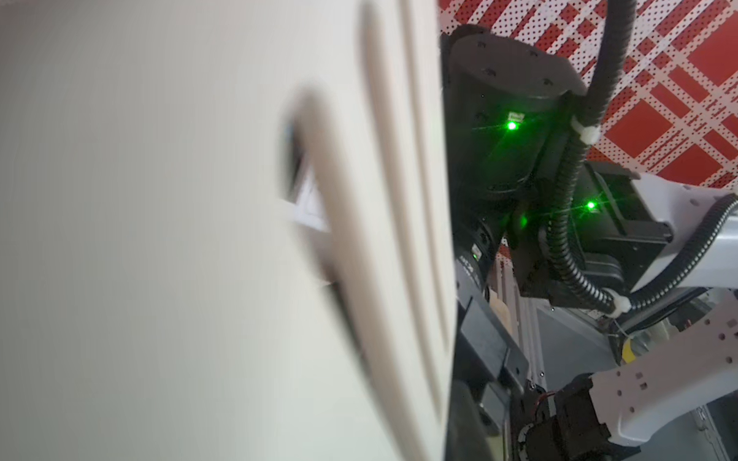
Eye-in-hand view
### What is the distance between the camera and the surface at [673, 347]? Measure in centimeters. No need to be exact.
40 cm

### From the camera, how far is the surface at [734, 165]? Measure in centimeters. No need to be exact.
56 cm

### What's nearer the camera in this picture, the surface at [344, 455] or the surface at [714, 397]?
the surface at [344, 455]

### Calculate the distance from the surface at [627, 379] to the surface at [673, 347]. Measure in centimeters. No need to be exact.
6 cm

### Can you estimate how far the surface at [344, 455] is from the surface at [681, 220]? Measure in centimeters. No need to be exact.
25 cm

